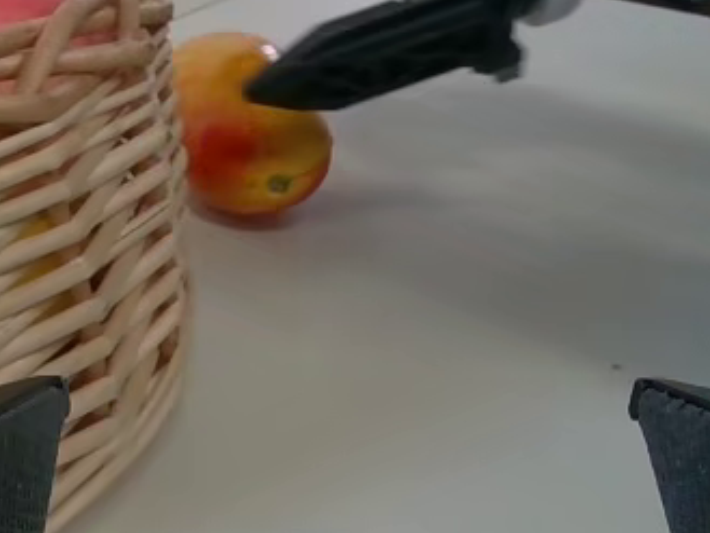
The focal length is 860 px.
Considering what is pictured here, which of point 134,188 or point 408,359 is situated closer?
point 134,188

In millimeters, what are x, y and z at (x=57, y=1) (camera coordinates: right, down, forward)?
(-70, -62, 201)

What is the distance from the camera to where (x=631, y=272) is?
12.53 inches

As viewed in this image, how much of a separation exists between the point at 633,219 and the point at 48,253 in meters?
0.260

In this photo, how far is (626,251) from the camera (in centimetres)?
33.2

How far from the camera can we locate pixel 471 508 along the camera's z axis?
21.1 centimetres

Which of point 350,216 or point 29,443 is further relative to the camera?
point 350,216

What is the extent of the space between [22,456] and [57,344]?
84 millimetres

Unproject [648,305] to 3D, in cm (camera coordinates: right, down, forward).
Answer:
(9.8, 1.4, 30.1)

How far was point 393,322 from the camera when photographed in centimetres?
27.5

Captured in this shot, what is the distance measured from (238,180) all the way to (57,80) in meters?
0.148

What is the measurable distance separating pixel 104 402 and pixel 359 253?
0.475ft

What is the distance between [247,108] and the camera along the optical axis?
0.968ft

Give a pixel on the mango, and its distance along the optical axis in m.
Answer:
(249, 147), 0.297 m

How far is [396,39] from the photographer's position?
0.880ft

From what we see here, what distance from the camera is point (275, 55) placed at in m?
0.303

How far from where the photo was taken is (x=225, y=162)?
0.981 ft

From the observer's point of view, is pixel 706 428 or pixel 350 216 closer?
pixel 706 428
